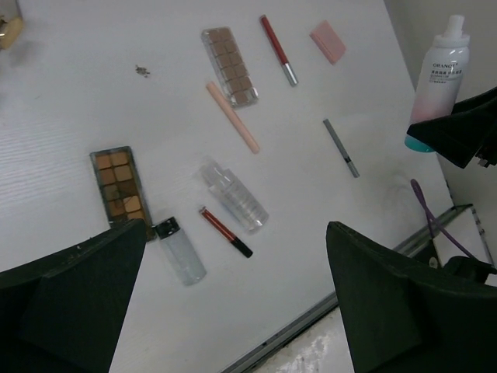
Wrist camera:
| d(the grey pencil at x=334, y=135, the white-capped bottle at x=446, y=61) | 0.255 m. |
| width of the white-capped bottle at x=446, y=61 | 0.043 m. |
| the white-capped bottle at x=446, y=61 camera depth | 0.325 m. |
